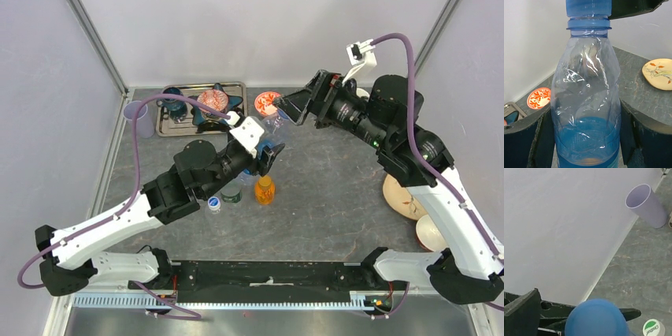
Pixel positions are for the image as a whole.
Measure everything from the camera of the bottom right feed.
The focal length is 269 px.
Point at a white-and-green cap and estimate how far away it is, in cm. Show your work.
Location: (653, 329)
Edge pixels: (642, 330), (664, 330)
Apparent span = 664 - 642 = 22 px
Actual span ≈ 3.4 cm
Distance = focal length · actual span / apparent span = 269 · 3.4 / 22 = 41.6 cm
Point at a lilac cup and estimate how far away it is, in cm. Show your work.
Location: (647, 205)
Edge pixels: (632, 190), (665, 223)
Apparent span = √((665 - 632)² + (223 - 190)²) = 47 px
Actual span ≈ 14.4 cm
Distance = focal length · actual span / apparent span = 269 · 14.4 / 47 = 82.4 cm
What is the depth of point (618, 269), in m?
0.86
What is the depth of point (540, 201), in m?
0.78
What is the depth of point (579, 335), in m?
0.14
